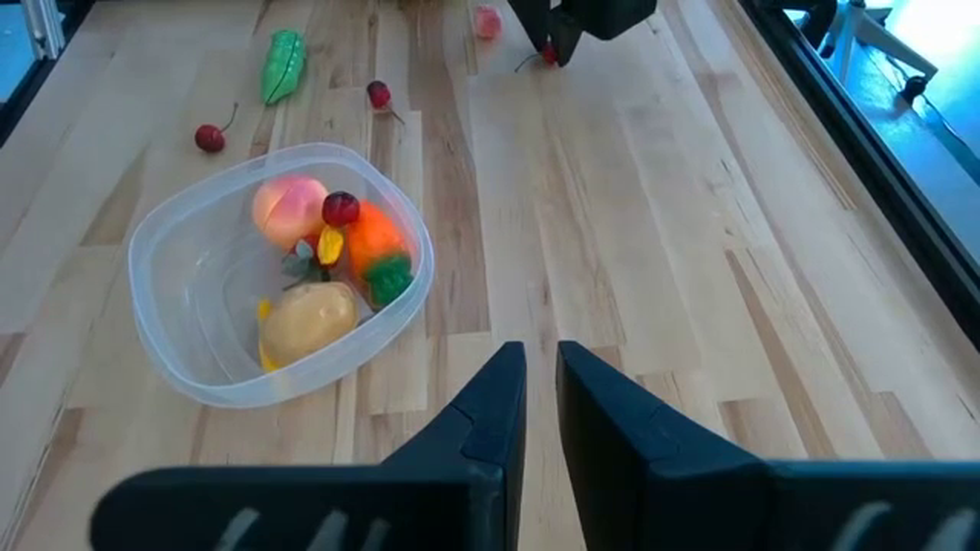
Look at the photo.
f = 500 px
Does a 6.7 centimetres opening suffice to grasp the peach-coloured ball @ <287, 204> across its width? Yes.
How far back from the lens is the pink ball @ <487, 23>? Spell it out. Fifty-two centimetres.
